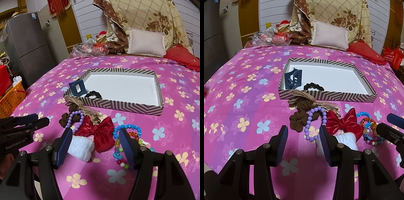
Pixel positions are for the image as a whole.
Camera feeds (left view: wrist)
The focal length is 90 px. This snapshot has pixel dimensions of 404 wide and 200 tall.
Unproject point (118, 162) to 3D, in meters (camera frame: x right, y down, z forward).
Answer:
(0.040, 0.124, 0.155)

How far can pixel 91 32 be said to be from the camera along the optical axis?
106.5 centimetres

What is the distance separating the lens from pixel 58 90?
45.0 cm

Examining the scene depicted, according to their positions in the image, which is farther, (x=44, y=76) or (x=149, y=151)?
(x=44, y=76)

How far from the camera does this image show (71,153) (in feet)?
0.527

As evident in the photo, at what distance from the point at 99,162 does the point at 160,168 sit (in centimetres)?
14.6

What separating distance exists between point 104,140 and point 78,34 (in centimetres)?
147.0

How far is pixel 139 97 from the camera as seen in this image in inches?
11.66

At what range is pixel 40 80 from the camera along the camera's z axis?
0.679 metres

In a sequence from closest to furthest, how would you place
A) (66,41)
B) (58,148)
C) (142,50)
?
1. (58,148)
2. (142,50)
3. (66,41)

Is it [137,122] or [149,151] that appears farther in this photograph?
[137,122]

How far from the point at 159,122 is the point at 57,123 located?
307 millimetres

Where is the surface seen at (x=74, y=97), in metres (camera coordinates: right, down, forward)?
(-0.081, -0.008, 0.287)

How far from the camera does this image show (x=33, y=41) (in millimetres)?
922

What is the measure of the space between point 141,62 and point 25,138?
0.603m

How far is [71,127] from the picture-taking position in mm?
256

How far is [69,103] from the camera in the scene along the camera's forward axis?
0.992ft
